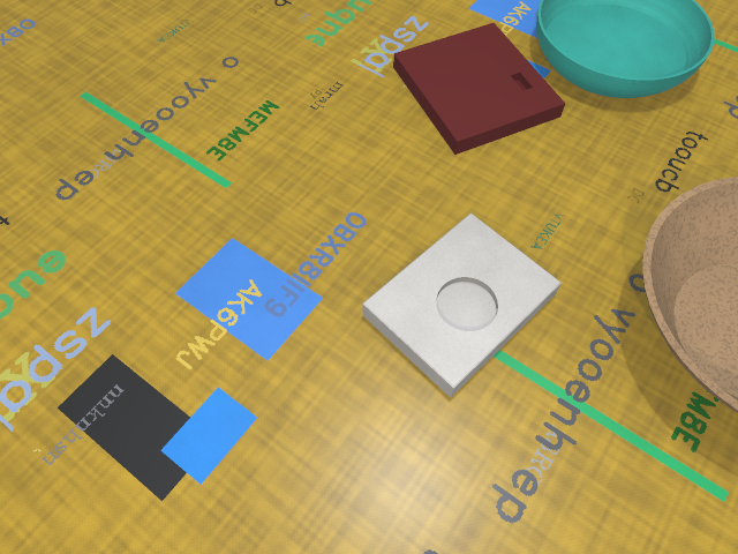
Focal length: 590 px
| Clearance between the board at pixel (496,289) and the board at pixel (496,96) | 1.7 inches |
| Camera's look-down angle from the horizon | 59 degrees |
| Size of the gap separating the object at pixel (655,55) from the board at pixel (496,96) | 0.4 inches |
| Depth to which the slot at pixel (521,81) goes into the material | 0.2 inches |
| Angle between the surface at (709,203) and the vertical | 31 degrees |
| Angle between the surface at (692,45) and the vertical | 30 degrees |
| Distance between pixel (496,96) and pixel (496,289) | 4.5 inches |
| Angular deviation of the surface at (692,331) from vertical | 90 degrees |
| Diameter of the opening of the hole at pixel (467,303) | 1.0 inches |
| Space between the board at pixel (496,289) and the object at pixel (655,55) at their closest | 4.1 inches |
